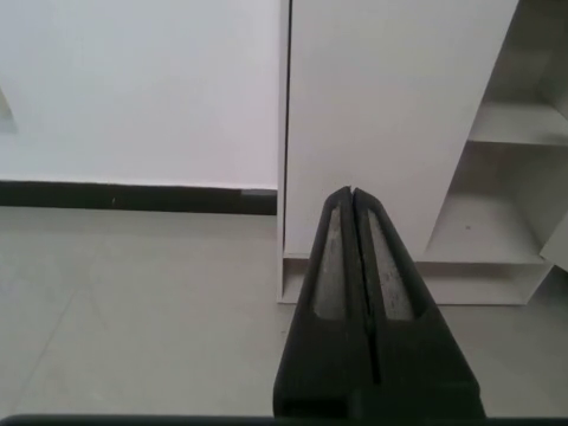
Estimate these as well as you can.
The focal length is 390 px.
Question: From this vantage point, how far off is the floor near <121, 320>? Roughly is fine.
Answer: 0.72 m

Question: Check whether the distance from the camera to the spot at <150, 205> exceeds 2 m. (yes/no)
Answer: no

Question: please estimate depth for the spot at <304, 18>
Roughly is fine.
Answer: 0.42 m

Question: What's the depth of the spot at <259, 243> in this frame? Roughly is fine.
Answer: 0.85 m

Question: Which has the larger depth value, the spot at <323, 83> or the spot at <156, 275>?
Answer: the spot at <156, 275>

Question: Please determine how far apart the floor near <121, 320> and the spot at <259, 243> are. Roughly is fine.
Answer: 0.30 m

